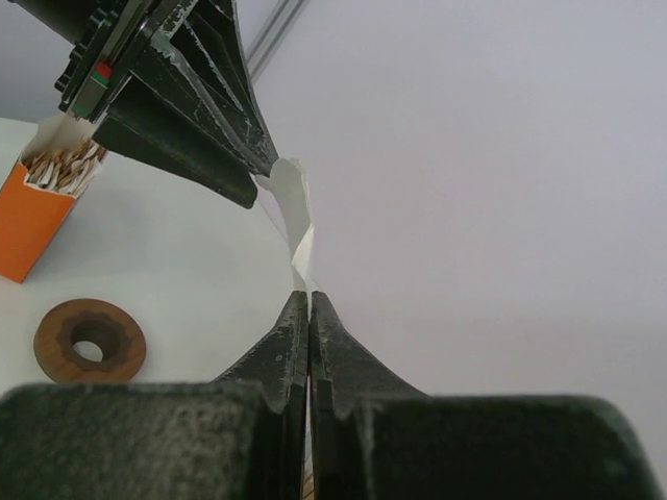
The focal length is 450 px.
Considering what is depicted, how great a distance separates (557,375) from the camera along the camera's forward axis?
1.930 ft

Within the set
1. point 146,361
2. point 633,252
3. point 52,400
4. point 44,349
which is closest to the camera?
point 52,400

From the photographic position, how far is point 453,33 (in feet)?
2.093

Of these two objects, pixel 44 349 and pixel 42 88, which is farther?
pixel 42 88

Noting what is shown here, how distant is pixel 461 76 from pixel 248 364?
0.642 meters

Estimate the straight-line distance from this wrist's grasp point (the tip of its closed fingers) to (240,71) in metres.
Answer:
0.133

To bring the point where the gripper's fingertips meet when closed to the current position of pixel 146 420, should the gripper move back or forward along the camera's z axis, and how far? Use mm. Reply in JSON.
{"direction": "back", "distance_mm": 118}

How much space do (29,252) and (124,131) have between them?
290 millimetres

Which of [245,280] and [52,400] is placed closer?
[52,400]

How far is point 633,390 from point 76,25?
64.5cm

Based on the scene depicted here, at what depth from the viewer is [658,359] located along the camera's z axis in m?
0.531

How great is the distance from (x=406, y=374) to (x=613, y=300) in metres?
0.300

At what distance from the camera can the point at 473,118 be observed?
2.066ft

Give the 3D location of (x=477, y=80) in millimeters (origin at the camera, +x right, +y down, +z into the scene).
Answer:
(198, -233, 624)

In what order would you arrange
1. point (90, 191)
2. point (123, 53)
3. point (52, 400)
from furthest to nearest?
point (90, 191)
point (123, 53)
point (52, 400)

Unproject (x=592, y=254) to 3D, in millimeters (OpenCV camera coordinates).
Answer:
(317, 6, 561)

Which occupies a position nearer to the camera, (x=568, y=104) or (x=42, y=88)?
(x=568, y=104)

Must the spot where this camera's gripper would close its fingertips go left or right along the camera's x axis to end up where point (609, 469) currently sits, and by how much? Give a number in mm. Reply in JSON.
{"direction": "right", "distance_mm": 26}

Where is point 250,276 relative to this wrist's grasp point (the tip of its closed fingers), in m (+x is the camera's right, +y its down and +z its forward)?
(-0.119, 0.024, 0.534)

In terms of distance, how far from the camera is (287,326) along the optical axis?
10.8 centimetres

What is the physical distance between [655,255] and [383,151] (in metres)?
0.379

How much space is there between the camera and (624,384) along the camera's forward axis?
549 millimetres

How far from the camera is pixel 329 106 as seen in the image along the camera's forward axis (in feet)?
2.480

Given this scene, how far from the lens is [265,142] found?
0.719 feet

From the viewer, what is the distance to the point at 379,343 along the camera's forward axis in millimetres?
698

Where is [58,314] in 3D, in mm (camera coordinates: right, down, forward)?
(-258, 60, 408)

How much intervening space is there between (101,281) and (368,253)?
0.396 meters
